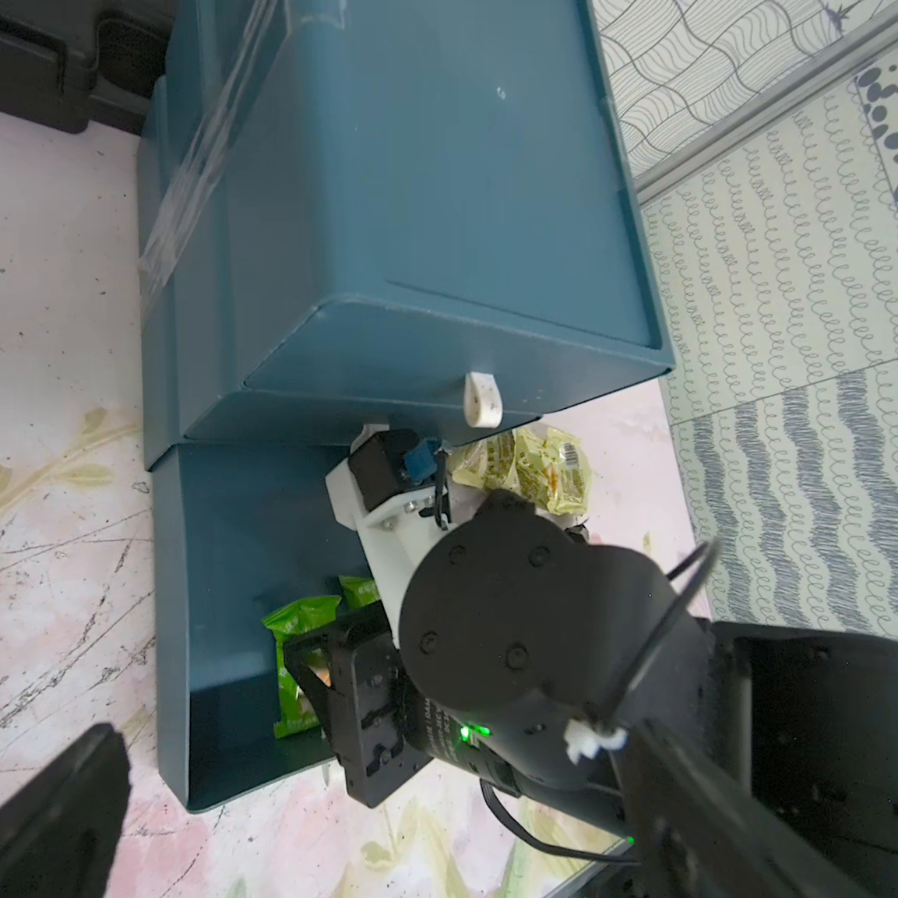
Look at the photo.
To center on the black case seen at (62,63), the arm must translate left.
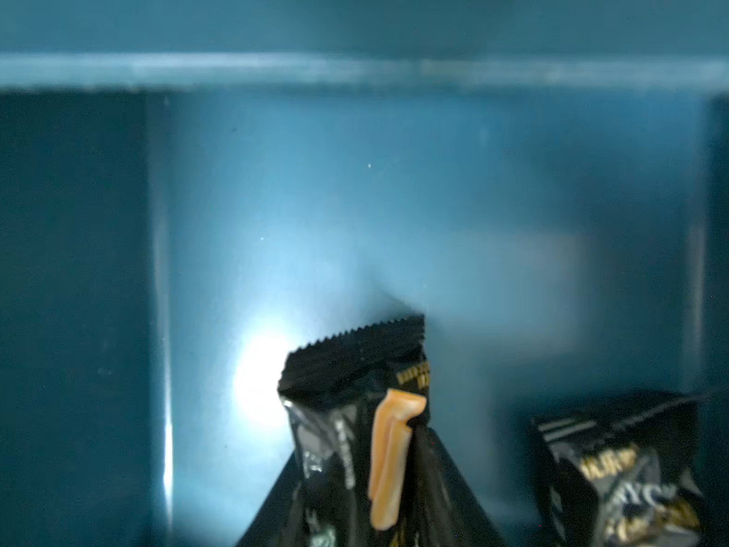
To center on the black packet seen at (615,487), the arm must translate right.
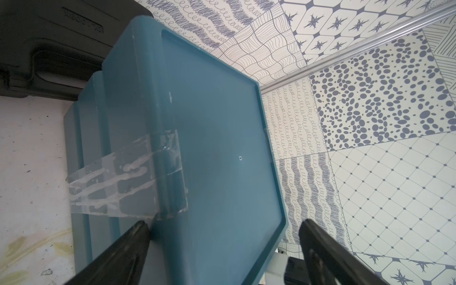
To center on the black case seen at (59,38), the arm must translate left.
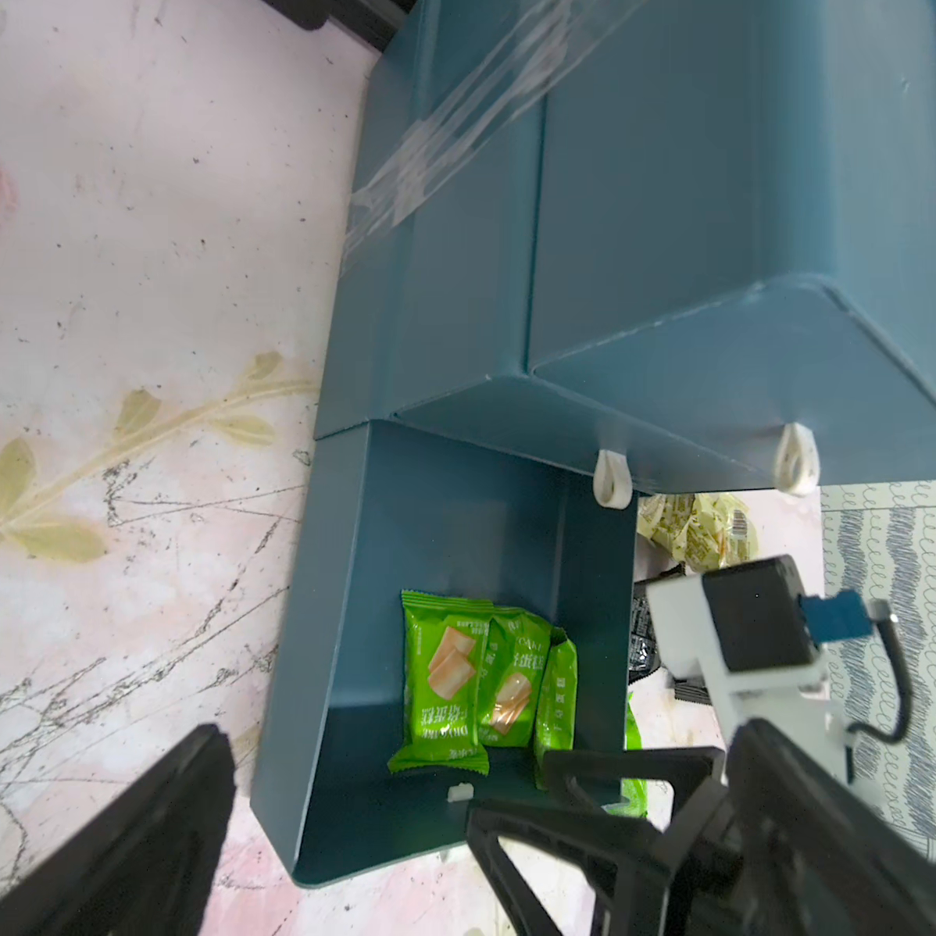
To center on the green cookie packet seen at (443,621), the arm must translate left.
